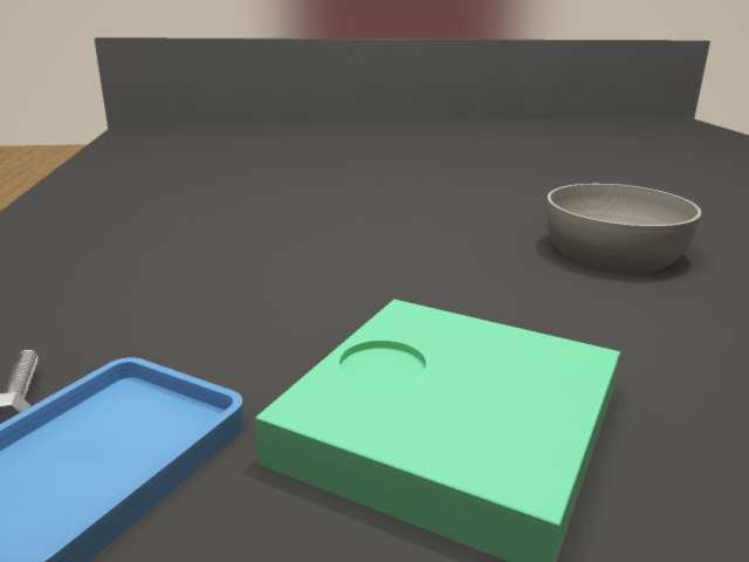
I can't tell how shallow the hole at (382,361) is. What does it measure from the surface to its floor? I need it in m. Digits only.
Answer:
0.004
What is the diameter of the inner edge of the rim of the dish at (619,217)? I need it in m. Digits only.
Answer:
0.104
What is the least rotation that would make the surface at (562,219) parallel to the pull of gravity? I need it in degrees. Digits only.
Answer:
2
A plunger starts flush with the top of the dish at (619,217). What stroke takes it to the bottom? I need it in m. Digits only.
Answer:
0.035
